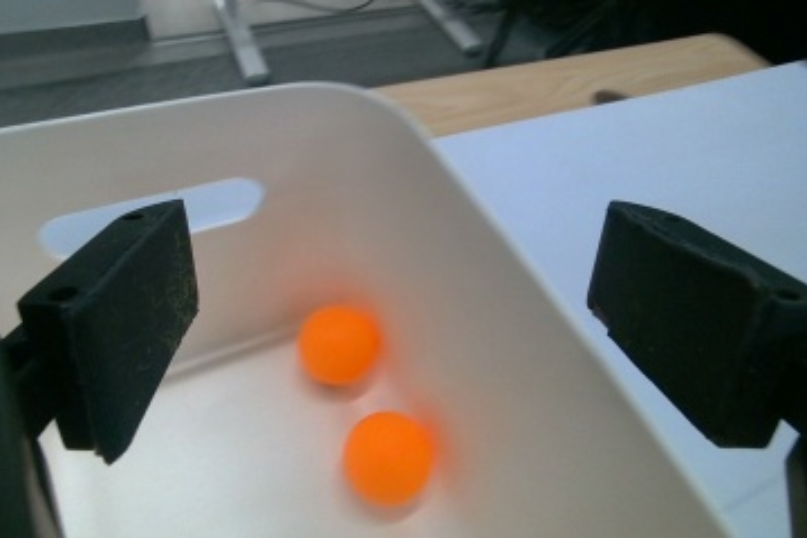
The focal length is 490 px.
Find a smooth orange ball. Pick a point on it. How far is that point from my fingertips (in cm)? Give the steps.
Where the fingertips would meet: pixel (384, 248), depth: about 10.8 cm
Smooth orange ball: pixel (337, 341), depth: about 24.3 cm
Ahead = object depth - fingertip depth = 24.3 - 10.8 = 13.5 cm
Right of the fingertips: about -1.7 cm
Down from the fingertips: about 4.1 cm
Total distance = sqrt(ahead^2 + right^2 + down^2) = sqrt(13.5^2 + (-1.7)^2 + 4.1^2) = 14.2 cm
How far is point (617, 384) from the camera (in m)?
0.117
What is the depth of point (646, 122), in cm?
44.4
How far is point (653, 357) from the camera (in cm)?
8.4
